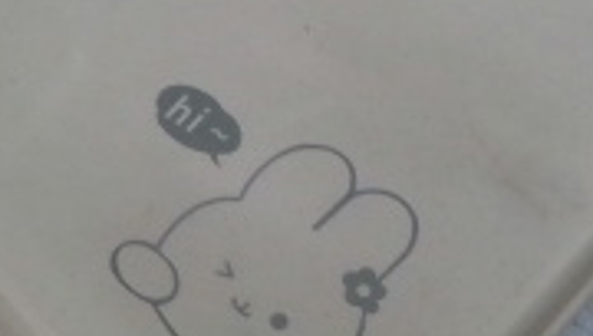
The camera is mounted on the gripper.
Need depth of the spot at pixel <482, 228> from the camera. 0.200 m
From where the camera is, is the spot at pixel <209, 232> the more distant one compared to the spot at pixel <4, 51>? Nope
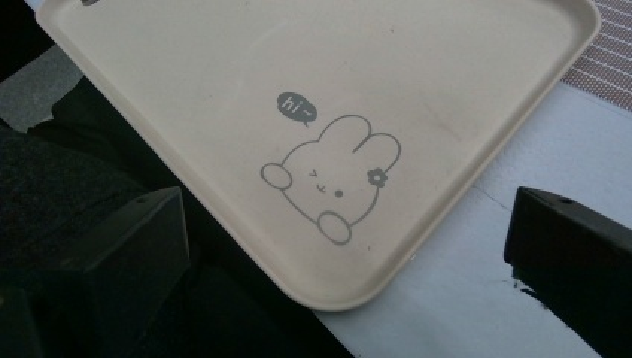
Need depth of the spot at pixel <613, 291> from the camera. 0.062 m
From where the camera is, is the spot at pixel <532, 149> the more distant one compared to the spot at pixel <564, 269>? Yep
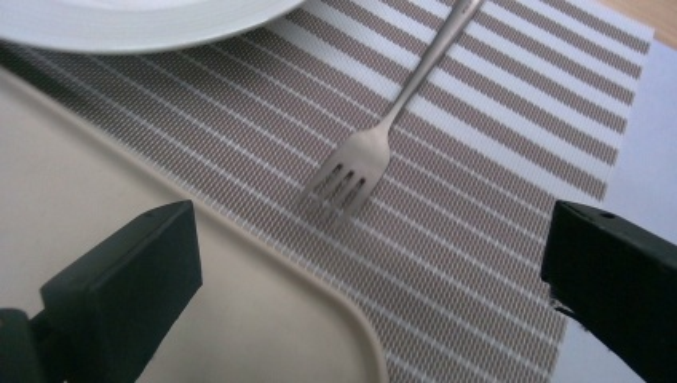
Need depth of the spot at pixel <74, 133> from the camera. 0.134 m
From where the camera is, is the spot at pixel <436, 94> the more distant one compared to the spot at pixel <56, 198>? Yep
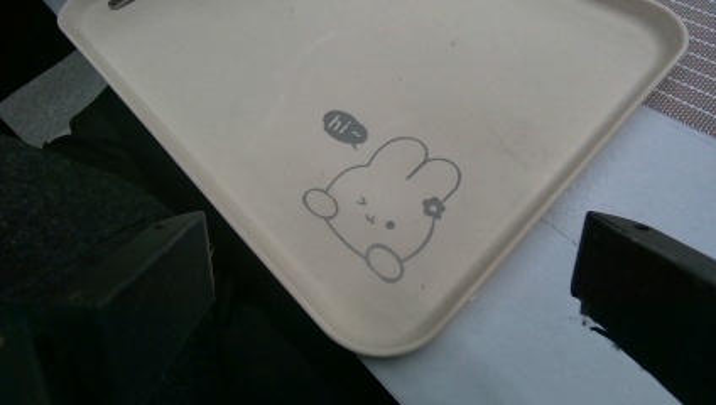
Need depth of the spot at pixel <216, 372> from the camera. 0.174 m
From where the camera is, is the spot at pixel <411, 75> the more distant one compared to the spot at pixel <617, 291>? Yep
